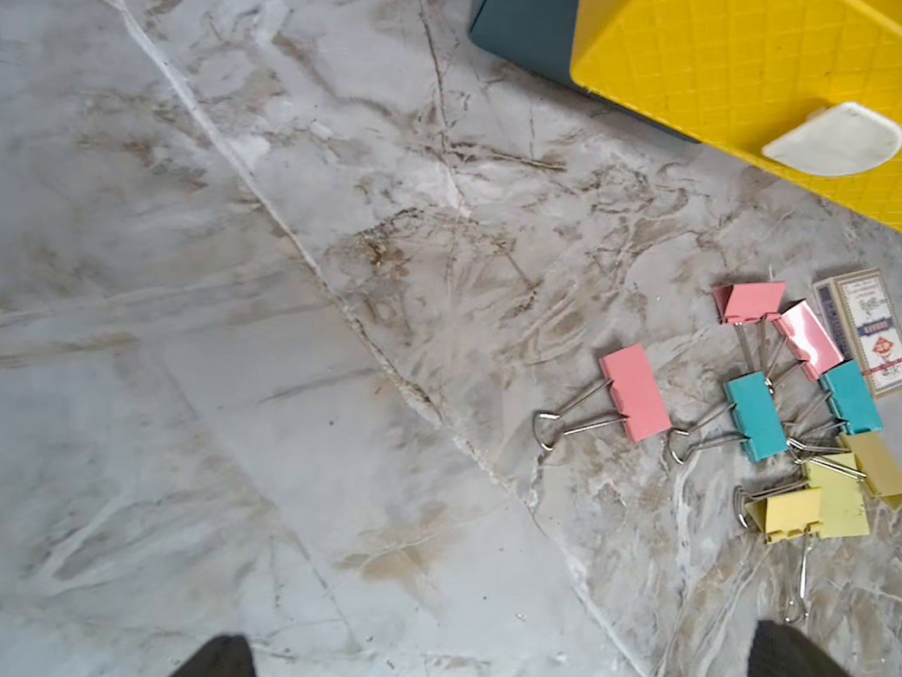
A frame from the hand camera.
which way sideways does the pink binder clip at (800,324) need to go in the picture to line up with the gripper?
left
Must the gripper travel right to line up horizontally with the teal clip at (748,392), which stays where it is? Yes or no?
yes
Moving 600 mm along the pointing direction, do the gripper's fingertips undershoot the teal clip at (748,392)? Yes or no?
no
